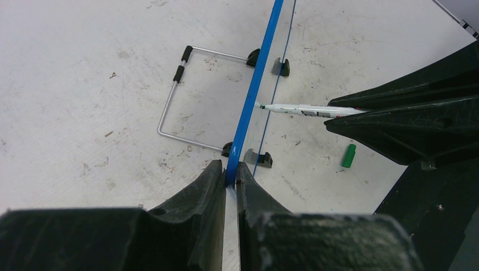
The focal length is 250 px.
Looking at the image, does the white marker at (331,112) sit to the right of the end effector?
Yes

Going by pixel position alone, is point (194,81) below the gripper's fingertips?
No

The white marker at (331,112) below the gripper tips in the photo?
No

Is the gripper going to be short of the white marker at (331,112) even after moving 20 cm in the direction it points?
No

